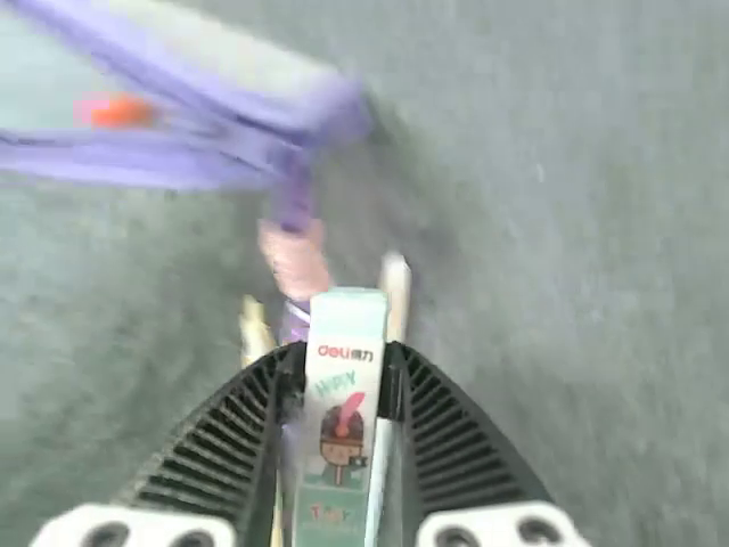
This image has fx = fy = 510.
Query: quick q: the point at x=533, y=111 farther from cam than the point at x=104, y=275? Reply YES or NO.
Result: YES.
Query: Tell me the distance between the camera and the point at x=345, y=138. I need it in cm.
Result: Roughly 30.7 centimeters.
Query: Of the point at x=660, y=154 and the point at x=442, y=323, which one is farther from the camera?
Result: The point at x=660, y=154.
Query: If I'm looking through this camera, how far away is the point at x=584, y=246 in cm?
Result: Roughly 27.7 centimeters.
